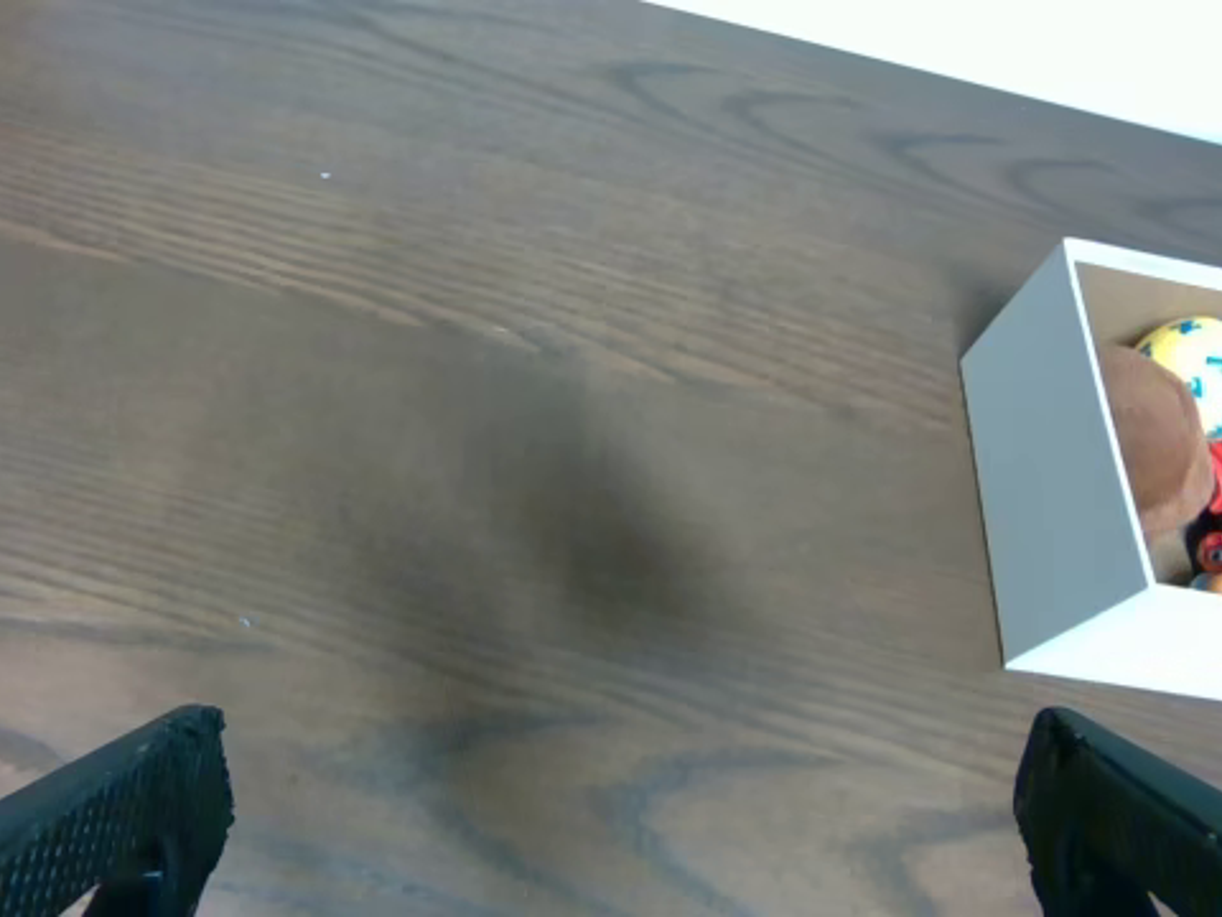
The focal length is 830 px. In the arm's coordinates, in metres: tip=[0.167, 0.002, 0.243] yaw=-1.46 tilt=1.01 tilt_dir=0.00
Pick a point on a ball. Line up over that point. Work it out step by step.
Ball: at (1213, 352)
Spot straight below the gripper: (497, 896)
Gap right in the image ≈ 0.322 m
Gap up in the image ≈ 0.232 m
Image right, in the arm's axes = (cos(yaw), sin(yaw)) = (cos(-1.46), sin(-1.46)) = (0.111, -0.994)
Image up, in the arm's axes = (-sin(yaw), cos(yaw)) = (0.994, 0.111)
Move = gap right × image right + gap up × image up = 0.322 × (0.111, -0.994) + 0.232 × (0.994, 0.111) = (0.266, -0.294) m
Goal = tip + move = (0.167, 0.002) + (0.266, -0.294) = (0.433, -0.292) m
Distance to move = √(0.266² + (-0.294)²) = 0.396 m
Lined up to begin with (within 0.02 m)? 0.396 ≥ 0.02, so no
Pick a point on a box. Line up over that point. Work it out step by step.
Box: at (1101, 625)
Spot straight below the gripper: (497, 896)
Gap right in the image ≈ 0.238 m
Gap up in the image ≈ 0.099 m
Image right, in the arm's axes = (cos(yaw), sin(yaw)) = (cos(-1.46), sin(-1.46)) = (0.111, -0.994)
Image up, in the arm's axes = (-sin(yaw), cos(yaw)) = (0.994, 0.111)
Move = gap right × image right + gap up × image up = 0.238 × (0.111, -0.994) + 0.099 × (0.994, 0.111) = (0.125, -0.226) m
Goal = tip + move = (0.167, 0.002) + (0.125, -0.226) = (0.292, -0.224) m
Distance to move = √(0.125² + (-0.226)²) = 0.258 m
Lined up to begin with (within 0.02 m)? 0.258 ≥ 0.02, so no
